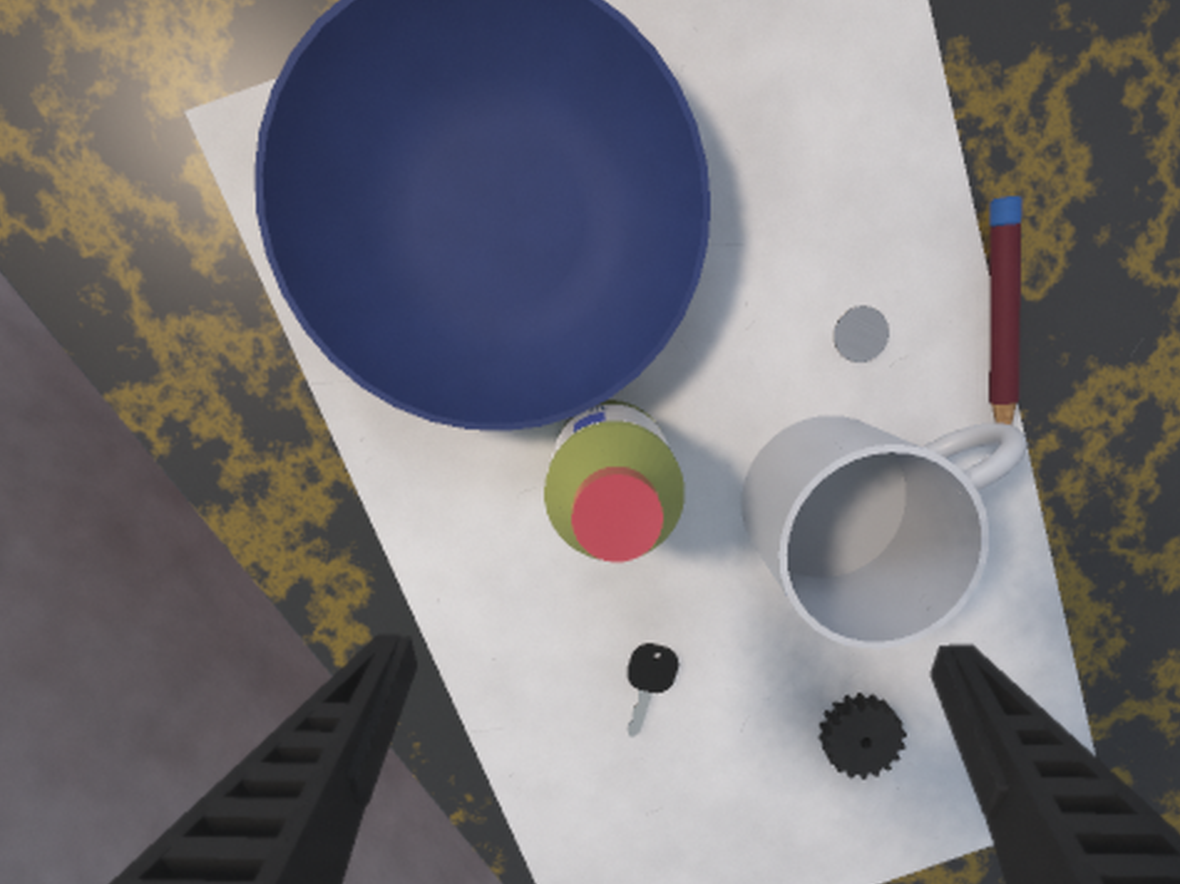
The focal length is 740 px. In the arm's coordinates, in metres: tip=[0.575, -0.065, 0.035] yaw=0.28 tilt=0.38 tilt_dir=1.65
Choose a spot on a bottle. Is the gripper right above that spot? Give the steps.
Bottle: at (617, 485)
Spot straight below the gripper: (639, 504)
Error right in the image ~ -0.007 m
Error up in the image ~ 0.007 m
Image right, in the arm's axes = (cos(yaw), sin(yaw)) = (cos(0.28), sin(0.28)) = (0.961, 0.276)
Image up, in the arm's axes = (-sin(yaw), cos(yaw)) = (-0.276, 0.961)
Move = error right * image right + error up * image up = -0.007 * (0.961, 0.276) + 0.007 * (-0.276, 0.961) = (-0.009, 0.005) m
Target = tip + move = (0.575, -0.065) + (-0.009, 0.005) = (0.566, -0.060) m
Distance to move = sqrt((-0.009)**2 + 0.005**2) = 0.010 m
Lined up (within 0.02 m)? 0.010 < 0.02, so yes
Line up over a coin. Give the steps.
Coin: at (860, 333)
Spot straight below the gripper: (639, 504)
Error right in the image ~ 0.107 m
Error up in the image ~ 0.054 m
Image right, in the arm's axes = (cos(yaw), sin(yaw)) = (cos(0.28), sin(0.28)) = (0.961, 0.276)
Image up, in the arm's axes = (-sin(yaw), cos(yaw)) = (-0.276, 0.961)
Move = error right * image right + error up * image up = 0.107 * (0.961, 0.276) + 0.054 * (-0.276, 0.961) = (0.088, 0.081) m
Target = tip + move = (0.575, -0.065) + (0.088, 0.081) = (0.663, 0.016) m
Distance to move = sqrt(0.088**2 + 0.081**2) = 0.120 m
Lined up already (within 0.02 m)? 0.120 >= 0.02, so no
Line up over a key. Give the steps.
Key: at (649, 679)
Spot straight below the gripper: (639, 504)
Error right in the image ~ 0.013 m
Error up in the image ~ -0.117 m
Image right, in the arm's axes = (cos(yaw), sin(yaw)) = (cos(0.28), sin(0.28)) = (0.961, 0.276)
Image up, in the arm's axes = (-sin(yaw), cos(yaw)) = (-0.276, 0.961)
Move = error right * image right + error up * image up = 0.013 * (0.961, 0.276) + (-0.117) * (-0.276, 0.961) = (0.045, -0.109) m
Target = tip + move = (0.575, -0.065) + (0.045, -0.109) = (0.620, -0.174) m
Distance to move = sqrt(0.045**2 + (-0.109)**2) = 0.118 m
Lined up already (within 0.02 m)? 0.118 >= 0.02, so no
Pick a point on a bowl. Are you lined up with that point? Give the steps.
Bowl: at (483, 192)
Spot straight below the gripper: (639, 504)
Error right in the image ~ -0.062 m
Error up in the image ~ 0.109 m
Image right, in the arm's axes = (cos(yaw), sin(yaw)) = (cos(0.28), sin(0.28)) = (0.961, 0.276)
Image up, in the arm's axes = (-sin(yaw), cos(yaw)) = (-0.276, 0.961)
Move = error right * image right + error up * image up = -0.062 * (0.961, 0.276) + 0.109 * (-0.276, 0.961) = (-0.090, 0.088) m
Target = tip + move = (0.575, -0.065) + (-0.090, 0.088) = (0.485, 0.023) m
Distance to move = sqrt((-0.090)**2 + 0.088**2) = 0.126 m
Lined up (within 0.02 m)? 0.126 >= 0.02, so no
